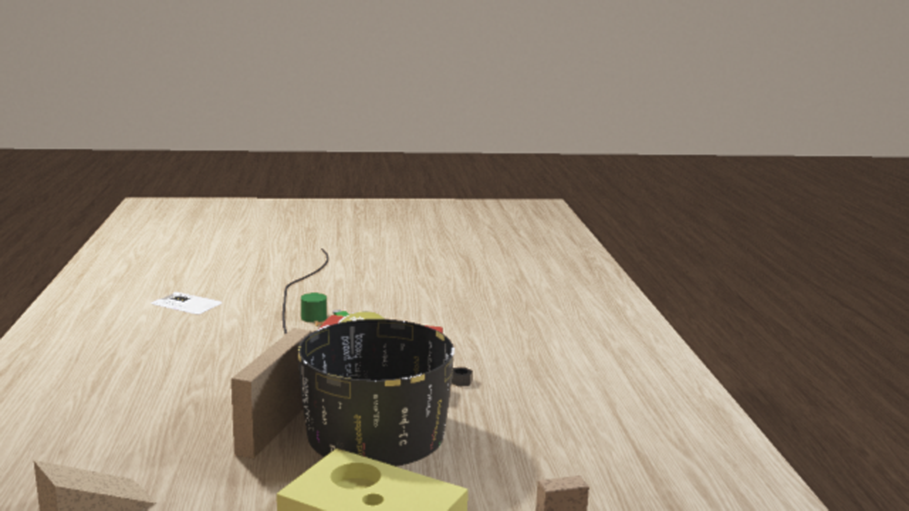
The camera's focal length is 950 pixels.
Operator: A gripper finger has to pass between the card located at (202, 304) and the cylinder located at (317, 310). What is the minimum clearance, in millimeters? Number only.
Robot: 129
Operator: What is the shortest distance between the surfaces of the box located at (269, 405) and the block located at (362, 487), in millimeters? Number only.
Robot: 85
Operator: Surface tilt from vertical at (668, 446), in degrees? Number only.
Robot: 90
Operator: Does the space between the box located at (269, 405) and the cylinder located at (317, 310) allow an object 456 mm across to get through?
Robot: No
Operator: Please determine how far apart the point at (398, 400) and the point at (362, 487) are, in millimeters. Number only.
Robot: 88
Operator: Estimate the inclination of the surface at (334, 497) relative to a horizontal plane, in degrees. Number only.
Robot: 0
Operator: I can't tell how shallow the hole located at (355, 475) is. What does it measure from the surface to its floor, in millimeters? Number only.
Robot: 17
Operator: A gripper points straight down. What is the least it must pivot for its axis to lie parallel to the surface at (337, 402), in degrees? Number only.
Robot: 3
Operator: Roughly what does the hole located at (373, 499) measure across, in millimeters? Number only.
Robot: 20
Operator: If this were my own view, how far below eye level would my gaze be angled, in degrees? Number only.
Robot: 18
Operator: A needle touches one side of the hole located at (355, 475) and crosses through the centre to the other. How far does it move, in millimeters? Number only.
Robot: 48
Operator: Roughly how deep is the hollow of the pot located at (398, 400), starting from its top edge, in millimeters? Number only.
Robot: 97
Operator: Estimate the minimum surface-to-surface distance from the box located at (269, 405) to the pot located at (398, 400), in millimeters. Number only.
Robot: 16
